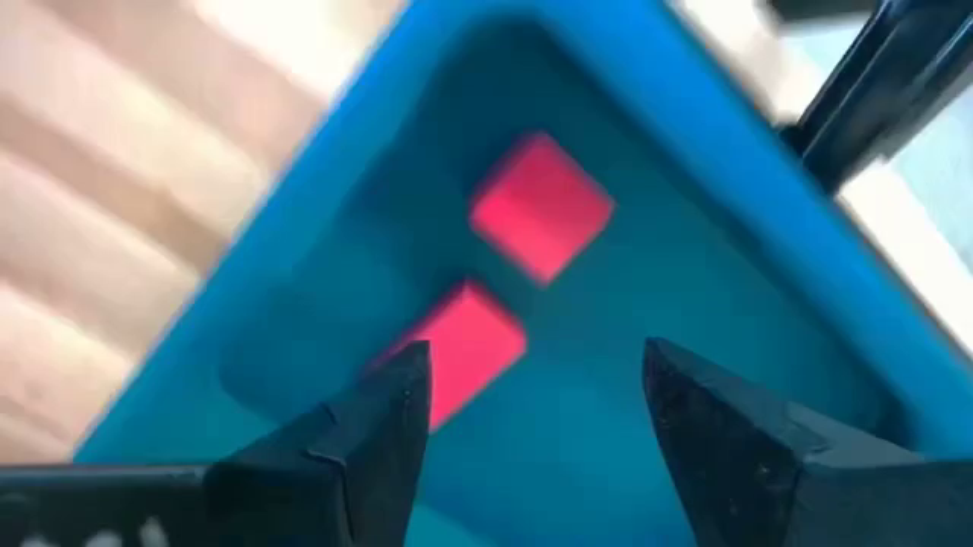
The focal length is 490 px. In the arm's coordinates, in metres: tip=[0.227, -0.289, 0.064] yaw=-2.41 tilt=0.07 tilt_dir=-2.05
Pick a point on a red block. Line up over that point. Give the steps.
Red block: pixel (541, 207)
Where the gripper would land: (514, 260)
Offset right in the image ≈ 0.005 m
Offset up in the image ≈ 0.025 m
Image right, in the arm's axes = (cos(yaw), sin(yaw)) = (cos(-2.41), sin(-2.41)) = (-0.744, -0.668)
Image up, in the arm's axes = (-sin(yaw), cos(yaw)) = (0.668, -0.744)
Move = offset right × image right + offset up × image up = 0.005 × (-0.744, -0.668) + 0.025 × (0.668, -0.744) = (0.013, -0.022) m
Goal = tip + move = (0.227, -0.289) + (0.013, -0.022) = (0.240, -0.311) m
Length of the move = √(0.013² + (-0.022)²) = 0.026 m
Lined up already (within 0.02 m)? 0.026 ≥ 0.02, so no
